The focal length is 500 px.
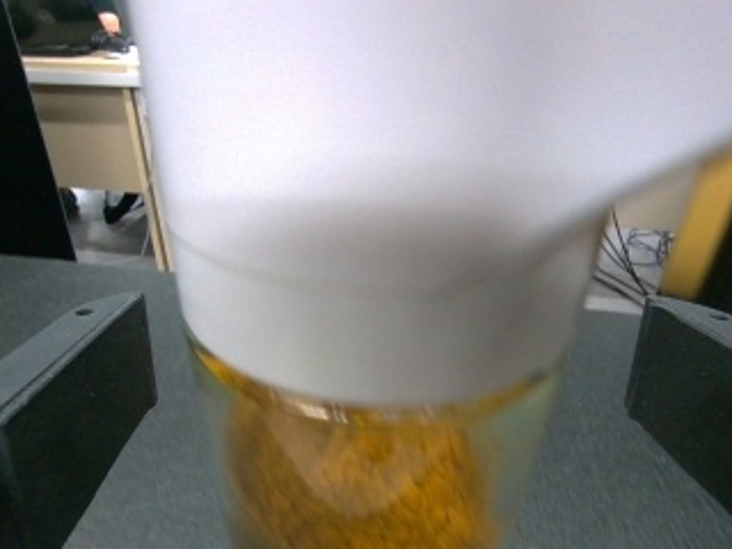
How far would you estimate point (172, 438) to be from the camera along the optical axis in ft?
1.092

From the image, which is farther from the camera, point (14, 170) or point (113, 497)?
point (14, 170)

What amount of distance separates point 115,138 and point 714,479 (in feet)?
5.702

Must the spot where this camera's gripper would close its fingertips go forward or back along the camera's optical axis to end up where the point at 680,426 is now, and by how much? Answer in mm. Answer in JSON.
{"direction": "back", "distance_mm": 27}

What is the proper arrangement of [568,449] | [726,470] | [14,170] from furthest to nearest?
[14,170] > [568,449] > [726,470]

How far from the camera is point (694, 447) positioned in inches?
3.29

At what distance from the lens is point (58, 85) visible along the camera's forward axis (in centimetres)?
145.9

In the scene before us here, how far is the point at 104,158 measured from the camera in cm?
156.7

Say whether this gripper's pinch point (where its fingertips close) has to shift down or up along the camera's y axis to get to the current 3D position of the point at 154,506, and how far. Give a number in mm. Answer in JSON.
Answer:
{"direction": "down", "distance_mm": 132}

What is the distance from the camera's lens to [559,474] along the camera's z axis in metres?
0.323

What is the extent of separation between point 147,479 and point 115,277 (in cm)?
26.1

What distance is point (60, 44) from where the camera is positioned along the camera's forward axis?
5.232ft

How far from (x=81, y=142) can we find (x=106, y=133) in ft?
0.338

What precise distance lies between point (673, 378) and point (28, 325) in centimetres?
49.1

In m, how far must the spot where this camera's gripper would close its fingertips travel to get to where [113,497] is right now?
0.270

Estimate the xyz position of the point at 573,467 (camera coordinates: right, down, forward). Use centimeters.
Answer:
(13.4, 12.6, 32.8)

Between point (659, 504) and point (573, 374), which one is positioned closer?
point (659, 504)

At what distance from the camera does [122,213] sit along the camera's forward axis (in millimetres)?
2130

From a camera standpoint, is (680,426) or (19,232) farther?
(19,232)

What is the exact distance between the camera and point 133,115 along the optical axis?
1475 millimetres

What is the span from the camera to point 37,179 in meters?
1.263

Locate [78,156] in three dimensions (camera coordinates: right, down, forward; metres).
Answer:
(-0.938, -0.385, 1.574)

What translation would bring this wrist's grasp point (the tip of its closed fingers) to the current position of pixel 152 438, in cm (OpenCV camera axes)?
(-14.9, 10.5, 21.9)

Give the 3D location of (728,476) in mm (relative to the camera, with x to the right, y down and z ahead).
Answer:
(55, 31, 78)

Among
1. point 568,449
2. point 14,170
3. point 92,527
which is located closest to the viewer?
point 92,527

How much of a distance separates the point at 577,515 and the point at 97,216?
2294 millimetres

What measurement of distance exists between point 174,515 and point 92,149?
62.29 inches
